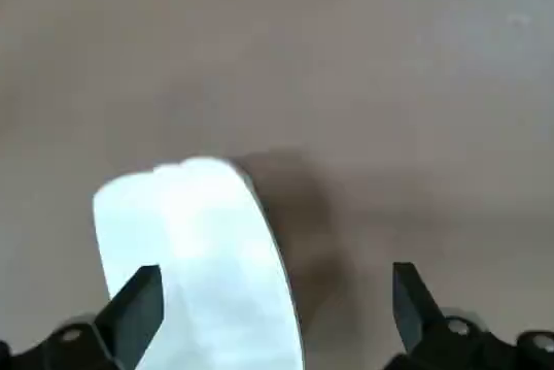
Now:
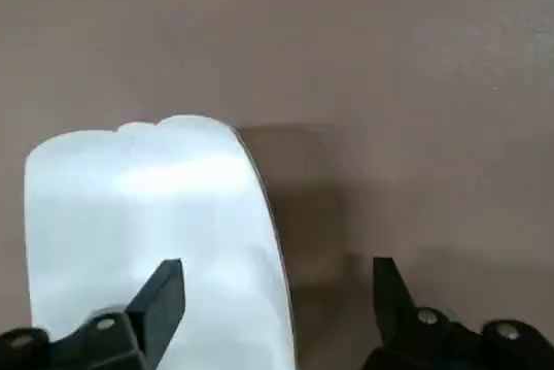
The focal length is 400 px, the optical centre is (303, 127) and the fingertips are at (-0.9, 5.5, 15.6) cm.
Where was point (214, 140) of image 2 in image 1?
[222, 174]
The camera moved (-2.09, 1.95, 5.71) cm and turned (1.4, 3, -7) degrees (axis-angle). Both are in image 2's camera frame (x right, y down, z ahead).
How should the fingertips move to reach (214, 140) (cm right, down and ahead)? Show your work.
In image 1: (222, 174)
Lens distortion: small
Corrected for the turn = (222, 174) rotated by (-1.4, -3, 7) degrees = (194, 173)
Disparity in y = 173 - 140 = 33 px
Pixels from centre = 173 - 127 = 46 px
Depth = (focal length · move down - pixels from centre · move ahead) / disparity = (400 · 1.95 - 46 · 5.71) / 33 = (780 - 262.66) / 33 = 517.34 / 33 = 15.7 cm
Right of the camera = (x - centre x) · depth / focal length = (214 - 303) · 15.7 / 400 = -3.5 cm
Down from the camera = (y - centre y) · depth / focal length = (140 - 127) · 15.7 / 400 = 0.5 cm
From the fingertips = (right, down, depth) - fingertips = (-3.5, 0.5, 15.7) - (-0.9, 5.5, 15.6) = (-2.6, -5.0, 0.1) cm
Between the fingers? no
